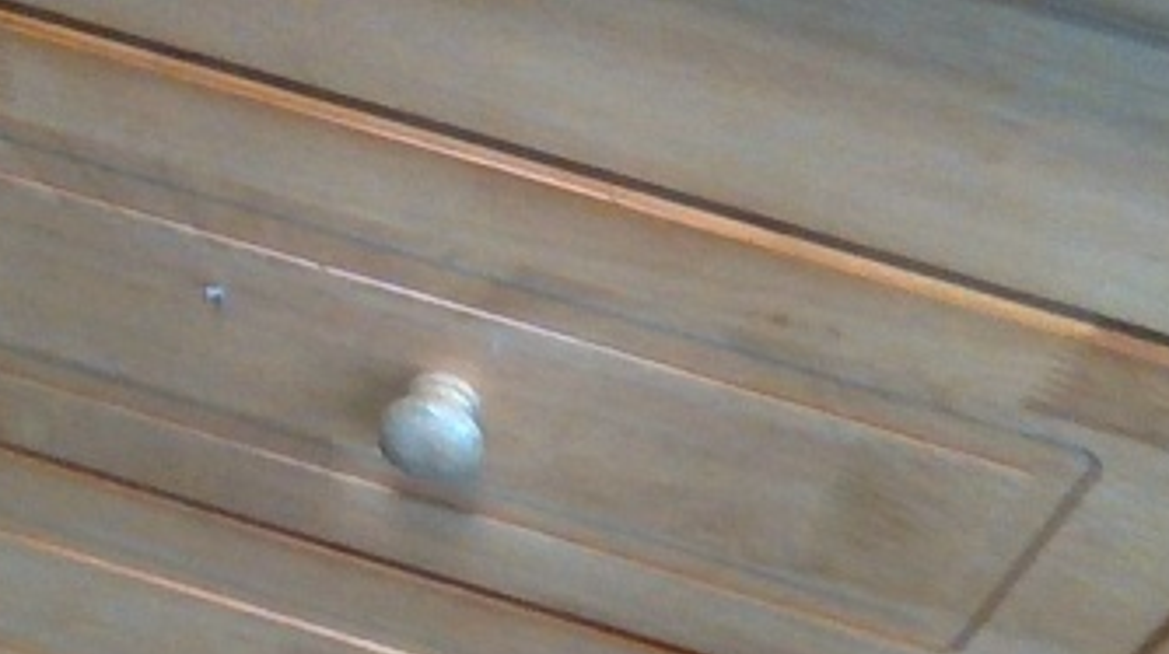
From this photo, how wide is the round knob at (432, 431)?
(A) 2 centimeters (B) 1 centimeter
A
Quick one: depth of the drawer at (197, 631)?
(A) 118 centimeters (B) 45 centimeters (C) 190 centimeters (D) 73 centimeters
B
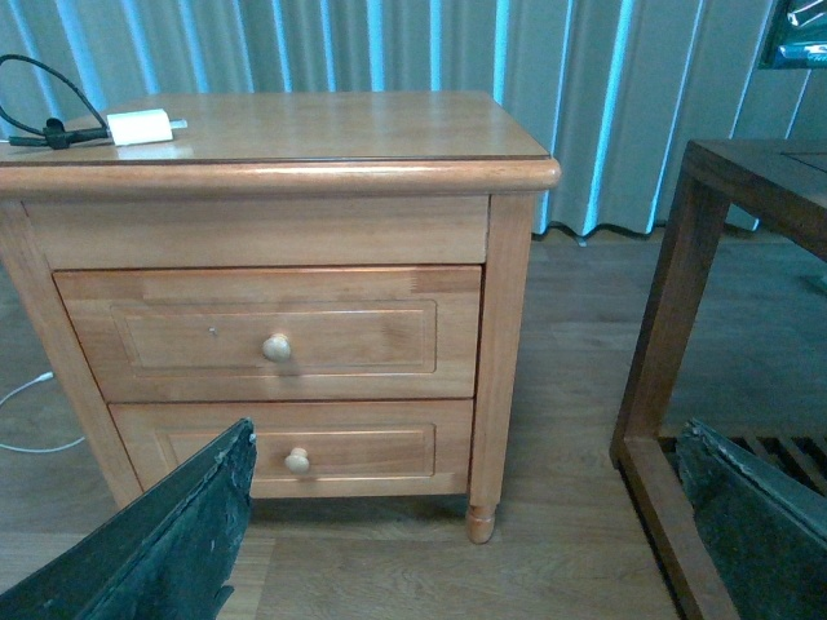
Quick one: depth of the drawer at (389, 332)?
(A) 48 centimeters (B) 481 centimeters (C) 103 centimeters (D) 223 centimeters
A
